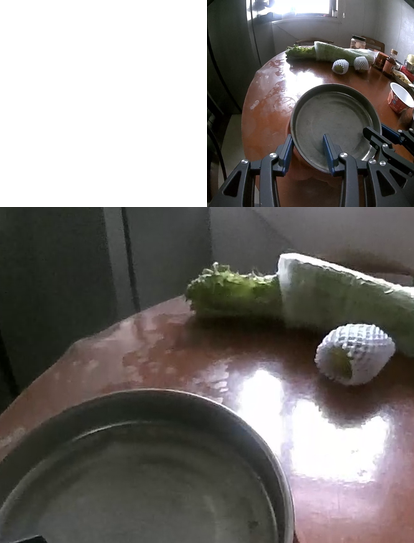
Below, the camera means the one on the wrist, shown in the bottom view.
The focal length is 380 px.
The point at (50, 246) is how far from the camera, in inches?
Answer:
34.2 inches
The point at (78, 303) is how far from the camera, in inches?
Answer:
36.2 inches
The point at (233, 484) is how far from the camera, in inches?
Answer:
5.9 inches
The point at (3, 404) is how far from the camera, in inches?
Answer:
47.8 inches
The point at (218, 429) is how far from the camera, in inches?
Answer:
6.5 inches
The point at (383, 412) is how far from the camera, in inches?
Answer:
10.9 inches
